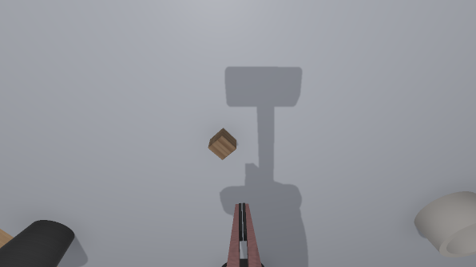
Does the cube seen at (222, 143) sit on the left-hand side of the gripper in this picture? True or false?
True
Is the roll of tape seen at (458, 219) located on the left relative to the gripper in this image? True or false?
False
On which side, left or right, of the fingers is the point at (436, 135)?
Right
How far must the fingertips go to be at the point at (287, 213)?
17.5 cm
How far is the cube seen at (222, 143) from where the picture was taken?
19.5 cm
gap between jaw tips and the point at (277, 49)?
14.0 cm
How far should I advance the hand so its fingertips are level with the roll of tape seen at (458, 219)?
6.1 cm
